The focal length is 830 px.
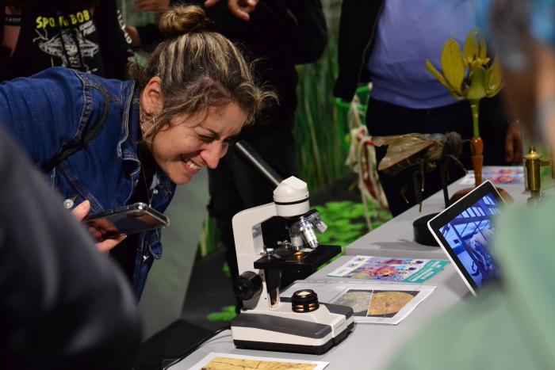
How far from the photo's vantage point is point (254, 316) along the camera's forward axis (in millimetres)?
1962

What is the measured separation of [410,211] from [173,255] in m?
1.53

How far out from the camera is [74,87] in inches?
81.4

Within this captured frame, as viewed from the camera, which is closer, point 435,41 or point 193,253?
point 435,41

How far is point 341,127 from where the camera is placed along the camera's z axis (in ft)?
22.3

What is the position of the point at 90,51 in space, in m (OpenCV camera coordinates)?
(-0.67, -0.48, 3.00)

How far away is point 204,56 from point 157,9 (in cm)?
100

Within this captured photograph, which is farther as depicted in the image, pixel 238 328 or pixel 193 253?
pixel 193 253

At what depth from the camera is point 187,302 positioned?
457cm

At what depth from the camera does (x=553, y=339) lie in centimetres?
42

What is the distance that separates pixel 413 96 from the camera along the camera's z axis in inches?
139

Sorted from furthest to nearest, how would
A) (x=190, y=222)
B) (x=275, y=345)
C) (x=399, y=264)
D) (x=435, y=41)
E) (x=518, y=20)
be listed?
(x=190, y=222), (x=435, y=41), (x=399, y=264), (x=275, y=345), (x=518, y=20)

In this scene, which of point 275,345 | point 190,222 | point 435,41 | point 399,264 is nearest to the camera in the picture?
point 275,345

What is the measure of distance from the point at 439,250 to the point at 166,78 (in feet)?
3.15

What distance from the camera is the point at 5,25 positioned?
2805 millimetres

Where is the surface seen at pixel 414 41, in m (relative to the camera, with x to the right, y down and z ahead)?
(0.56, -0.59, 3.44)

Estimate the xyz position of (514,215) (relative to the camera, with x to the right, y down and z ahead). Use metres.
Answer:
(0.13, 0.02, 0.47)

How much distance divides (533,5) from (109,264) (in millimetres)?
385

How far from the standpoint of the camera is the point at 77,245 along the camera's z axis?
24.9 inches

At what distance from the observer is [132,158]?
2.15m

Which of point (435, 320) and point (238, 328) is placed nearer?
point (435, 320)

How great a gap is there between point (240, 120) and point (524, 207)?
1.79m

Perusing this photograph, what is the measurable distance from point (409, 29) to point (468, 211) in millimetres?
1498
